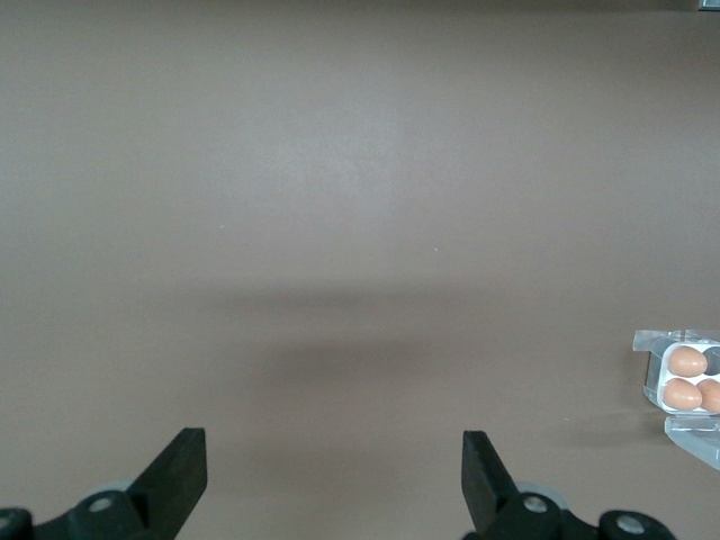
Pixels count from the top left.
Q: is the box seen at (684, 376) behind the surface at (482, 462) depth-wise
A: Yes.
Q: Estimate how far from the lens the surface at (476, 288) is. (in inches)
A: 22.8 in.
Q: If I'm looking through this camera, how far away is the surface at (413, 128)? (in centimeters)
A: 54.7 cm.
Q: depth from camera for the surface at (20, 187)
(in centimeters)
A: 53.1 cm.
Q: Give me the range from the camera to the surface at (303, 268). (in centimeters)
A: 56.3 cm.
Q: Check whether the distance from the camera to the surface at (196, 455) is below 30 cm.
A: Yes.
